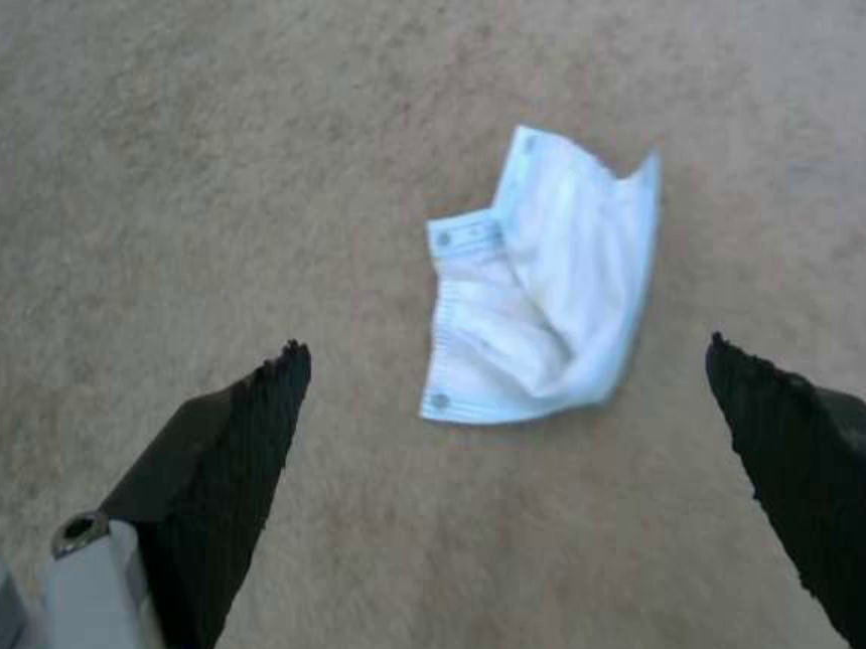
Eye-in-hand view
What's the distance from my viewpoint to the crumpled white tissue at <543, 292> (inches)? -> I'd say 8.8in.
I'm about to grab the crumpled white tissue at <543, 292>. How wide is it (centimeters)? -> I'd put it at 9.8cm.
